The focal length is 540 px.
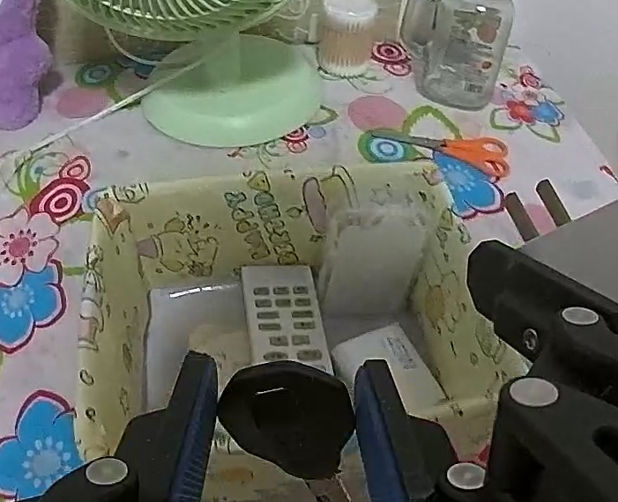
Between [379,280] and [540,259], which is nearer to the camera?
[540,259]

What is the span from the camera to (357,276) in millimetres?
314

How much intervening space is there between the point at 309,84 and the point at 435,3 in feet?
0.476

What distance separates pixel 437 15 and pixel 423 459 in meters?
0.463

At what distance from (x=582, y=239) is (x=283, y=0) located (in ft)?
0.977

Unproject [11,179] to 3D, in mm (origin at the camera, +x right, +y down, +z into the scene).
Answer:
(-261, -62, 422)

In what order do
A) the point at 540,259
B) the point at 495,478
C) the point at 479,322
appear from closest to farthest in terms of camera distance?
1. the point at 495,478
2. the point at 540,259
3. the point at 479,322

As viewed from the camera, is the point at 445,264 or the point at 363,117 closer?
the point at 445,264

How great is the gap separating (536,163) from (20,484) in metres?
0.485

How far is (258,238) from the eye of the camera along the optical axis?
325mm

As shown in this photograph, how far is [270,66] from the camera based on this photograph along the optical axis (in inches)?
19.74

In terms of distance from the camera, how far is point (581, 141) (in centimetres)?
50.0

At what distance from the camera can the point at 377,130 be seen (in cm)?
48.5

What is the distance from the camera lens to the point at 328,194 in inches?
12.22

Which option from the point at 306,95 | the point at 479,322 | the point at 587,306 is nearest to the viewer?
the point at 587,306

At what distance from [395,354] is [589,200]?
27.1 centimetres

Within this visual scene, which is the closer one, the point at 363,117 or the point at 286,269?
the point at 286,269

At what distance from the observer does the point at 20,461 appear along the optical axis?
10.86 inches

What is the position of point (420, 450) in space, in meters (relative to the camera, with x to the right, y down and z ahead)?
(0.018, 0.032, 0.082)

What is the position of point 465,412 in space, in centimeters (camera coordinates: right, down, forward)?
(6.7, 6.8, 21.5)

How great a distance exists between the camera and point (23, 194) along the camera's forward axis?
0.413 meters

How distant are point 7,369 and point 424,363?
0.269 meters

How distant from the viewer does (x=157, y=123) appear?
0.471 metres
